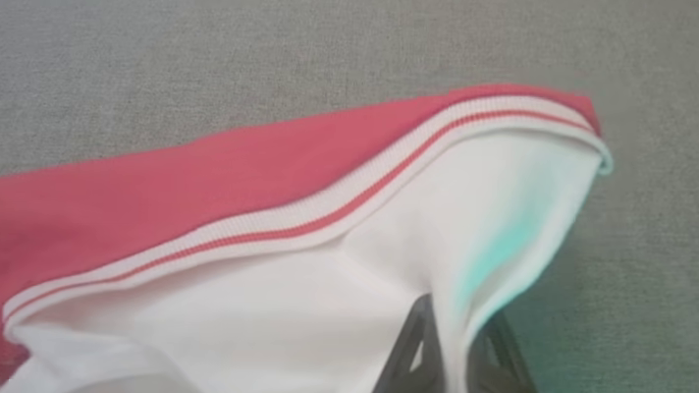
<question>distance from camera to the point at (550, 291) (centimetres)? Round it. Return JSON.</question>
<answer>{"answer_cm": 17}</answer>
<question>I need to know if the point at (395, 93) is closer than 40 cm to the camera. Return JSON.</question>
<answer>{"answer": true}</answer>
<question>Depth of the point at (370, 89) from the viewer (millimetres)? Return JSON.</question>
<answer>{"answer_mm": 247}</answer>
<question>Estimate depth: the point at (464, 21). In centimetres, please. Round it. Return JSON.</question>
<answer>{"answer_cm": 28}</answer>
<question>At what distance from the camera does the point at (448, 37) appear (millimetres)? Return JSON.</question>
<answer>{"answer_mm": 268}</answer>
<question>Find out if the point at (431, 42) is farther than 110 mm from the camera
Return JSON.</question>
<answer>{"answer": true}</answer>
